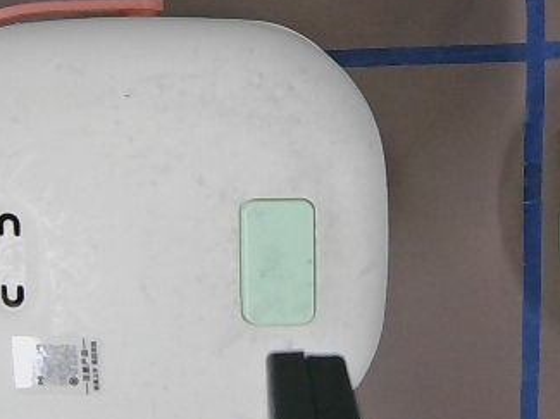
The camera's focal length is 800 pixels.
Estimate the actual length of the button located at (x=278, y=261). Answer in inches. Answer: 1.7 inches
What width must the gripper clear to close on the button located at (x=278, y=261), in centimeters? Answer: 2.6 centimeters
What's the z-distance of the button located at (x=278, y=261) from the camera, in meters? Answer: 0.270 meters
